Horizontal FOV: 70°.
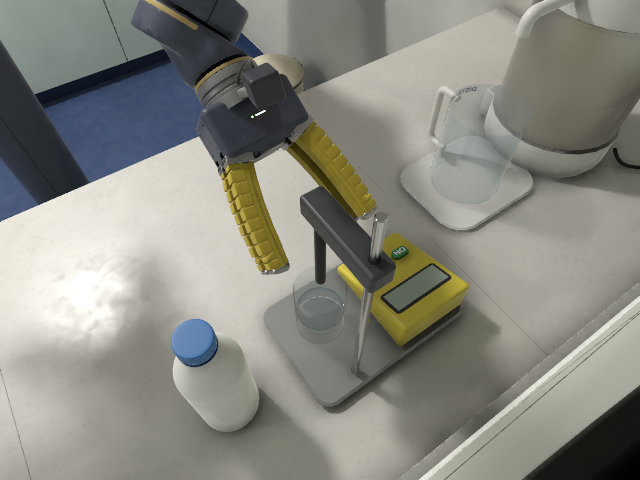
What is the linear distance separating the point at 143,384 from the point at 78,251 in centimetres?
24.9

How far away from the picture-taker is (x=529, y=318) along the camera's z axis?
2.050 ft

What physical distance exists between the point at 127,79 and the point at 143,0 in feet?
7.495

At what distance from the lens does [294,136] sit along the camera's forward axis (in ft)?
1.383

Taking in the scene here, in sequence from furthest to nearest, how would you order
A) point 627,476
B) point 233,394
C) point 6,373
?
point 6,373
point 233,394
point 627,476

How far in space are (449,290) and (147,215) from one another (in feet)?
1.578

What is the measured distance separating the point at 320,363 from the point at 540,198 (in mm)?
460

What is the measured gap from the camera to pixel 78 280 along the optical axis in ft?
2.177

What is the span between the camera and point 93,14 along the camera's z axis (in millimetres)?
2070

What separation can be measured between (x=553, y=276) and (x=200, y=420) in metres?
0.526

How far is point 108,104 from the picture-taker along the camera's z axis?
2282 mm

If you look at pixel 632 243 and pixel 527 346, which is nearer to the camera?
pixel 527 346

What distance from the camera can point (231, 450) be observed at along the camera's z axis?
53.1cm

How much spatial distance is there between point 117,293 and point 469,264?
1.692 feet

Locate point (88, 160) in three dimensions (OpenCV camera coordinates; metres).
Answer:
(-1.051, -0.361, 2.058)

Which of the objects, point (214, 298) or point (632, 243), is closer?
point (214, 298)

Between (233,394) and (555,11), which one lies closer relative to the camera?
(233,394)

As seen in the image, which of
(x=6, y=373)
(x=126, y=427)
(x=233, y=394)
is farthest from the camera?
(x=6, y=373)

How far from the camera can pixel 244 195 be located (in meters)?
0.398

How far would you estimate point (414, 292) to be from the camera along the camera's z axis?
580 millimetres

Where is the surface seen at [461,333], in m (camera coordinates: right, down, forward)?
(0.191, 0.126, 0.613)

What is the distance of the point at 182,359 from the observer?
0.393 metres

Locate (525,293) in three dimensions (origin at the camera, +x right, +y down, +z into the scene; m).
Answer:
(0.293, 0.076, 0.647)
